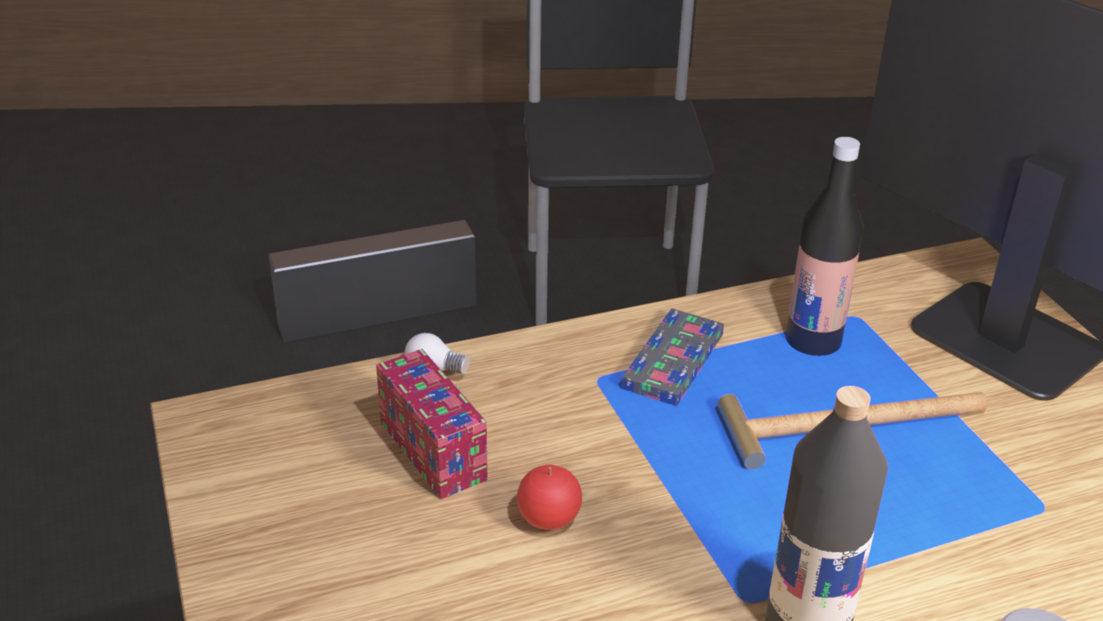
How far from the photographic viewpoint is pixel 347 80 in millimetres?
4222

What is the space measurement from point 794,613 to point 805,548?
92 mm

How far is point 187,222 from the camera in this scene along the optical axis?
3666 mm

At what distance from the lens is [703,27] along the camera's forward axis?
4191 mm

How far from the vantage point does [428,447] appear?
146.1 centimetres

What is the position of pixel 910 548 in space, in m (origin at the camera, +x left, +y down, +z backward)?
(-0.401, 0.266, -1.431)

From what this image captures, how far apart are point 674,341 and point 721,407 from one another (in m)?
0.138

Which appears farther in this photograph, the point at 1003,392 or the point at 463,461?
the point at 1003,392

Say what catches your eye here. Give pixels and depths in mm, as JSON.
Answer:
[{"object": "bottle", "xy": [829, 516], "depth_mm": 1191}]

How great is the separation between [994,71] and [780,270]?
1.932 meters

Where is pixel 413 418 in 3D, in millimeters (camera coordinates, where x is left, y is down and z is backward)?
(159, 124, -1477)

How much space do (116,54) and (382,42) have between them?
33.59 inches

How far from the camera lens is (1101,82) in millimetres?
1494

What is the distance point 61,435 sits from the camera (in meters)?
2.928

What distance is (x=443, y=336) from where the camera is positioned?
325.3 centimetres

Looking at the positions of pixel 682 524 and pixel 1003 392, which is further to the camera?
pixel 1003 392

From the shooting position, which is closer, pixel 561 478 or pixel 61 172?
pixel 561 478

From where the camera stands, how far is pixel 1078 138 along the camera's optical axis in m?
1.545
